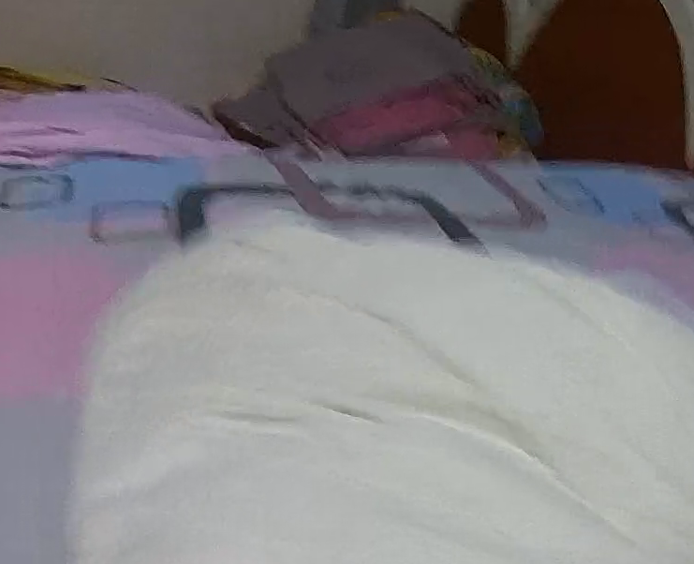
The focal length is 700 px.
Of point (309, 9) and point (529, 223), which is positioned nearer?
point (529, 223)

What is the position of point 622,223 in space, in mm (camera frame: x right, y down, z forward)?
(278, -67, 679)

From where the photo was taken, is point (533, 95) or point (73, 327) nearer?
point (73, 327)

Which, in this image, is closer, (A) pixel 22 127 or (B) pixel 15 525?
(B) pixel 15 525

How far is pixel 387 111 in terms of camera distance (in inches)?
57.03

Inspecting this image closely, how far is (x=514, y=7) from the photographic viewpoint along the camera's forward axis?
1.77 metres

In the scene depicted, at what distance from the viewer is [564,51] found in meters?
1.58

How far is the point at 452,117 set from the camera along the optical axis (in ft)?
4.82

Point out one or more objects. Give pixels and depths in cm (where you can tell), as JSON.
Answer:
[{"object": "cream garment", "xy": [475, 442]}, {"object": "red scalloped headboard", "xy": [616, 67], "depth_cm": 142.7}]

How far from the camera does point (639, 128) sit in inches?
54.28

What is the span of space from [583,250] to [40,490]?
19.19 inches

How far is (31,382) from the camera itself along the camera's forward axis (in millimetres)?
304

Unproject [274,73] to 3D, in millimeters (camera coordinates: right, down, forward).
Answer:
(-194, -535, 1729)

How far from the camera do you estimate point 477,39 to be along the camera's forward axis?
6.286 feet

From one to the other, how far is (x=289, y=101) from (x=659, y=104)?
2.692 feet

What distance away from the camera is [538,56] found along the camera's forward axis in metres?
1.66

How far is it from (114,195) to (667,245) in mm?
518

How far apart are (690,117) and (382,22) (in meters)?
0.85
